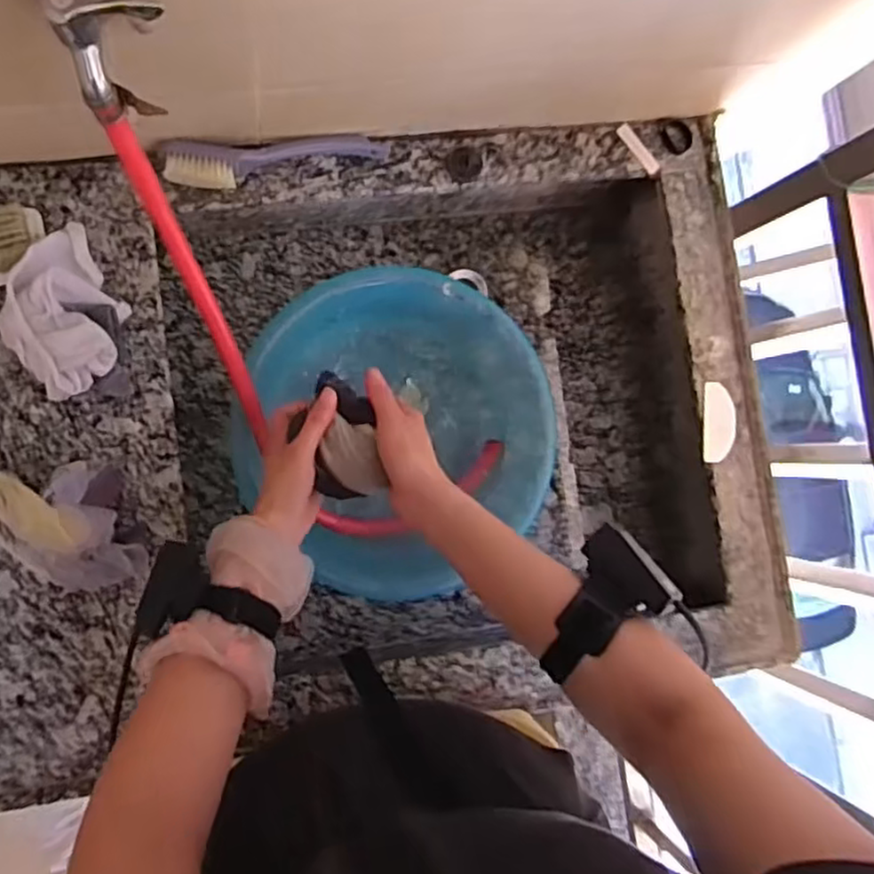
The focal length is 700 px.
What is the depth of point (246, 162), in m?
0.669
